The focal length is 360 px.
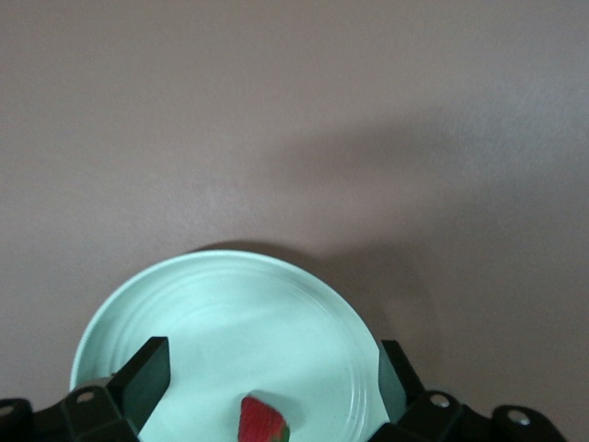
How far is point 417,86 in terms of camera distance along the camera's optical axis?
8.68 inches

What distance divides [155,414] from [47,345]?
0.089 m

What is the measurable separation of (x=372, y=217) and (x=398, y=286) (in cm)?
4.9

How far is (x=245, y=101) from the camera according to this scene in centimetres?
22.5

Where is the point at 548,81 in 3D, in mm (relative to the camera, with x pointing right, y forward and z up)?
(154, 217, 88)

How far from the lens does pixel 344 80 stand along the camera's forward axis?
22.2cm

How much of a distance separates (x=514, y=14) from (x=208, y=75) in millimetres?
191

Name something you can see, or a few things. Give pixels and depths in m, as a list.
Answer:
- plate (230, 304): 0.232 m
- strawberry (263, 423): 0.228 m

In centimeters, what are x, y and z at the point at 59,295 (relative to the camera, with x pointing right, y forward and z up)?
(-16.3, 24.2, -4.8)

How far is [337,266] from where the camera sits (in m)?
0.233

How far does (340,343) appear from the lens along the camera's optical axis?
8.92 inches

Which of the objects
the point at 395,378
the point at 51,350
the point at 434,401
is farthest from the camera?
the point at 51,350

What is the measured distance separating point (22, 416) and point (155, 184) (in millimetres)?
158

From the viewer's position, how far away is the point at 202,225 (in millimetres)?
233

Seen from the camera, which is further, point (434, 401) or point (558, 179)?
point (558, 179)

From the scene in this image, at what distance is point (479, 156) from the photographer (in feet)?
0.732

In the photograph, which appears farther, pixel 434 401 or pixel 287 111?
pixel 287 111

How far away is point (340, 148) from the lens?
226 millimetres
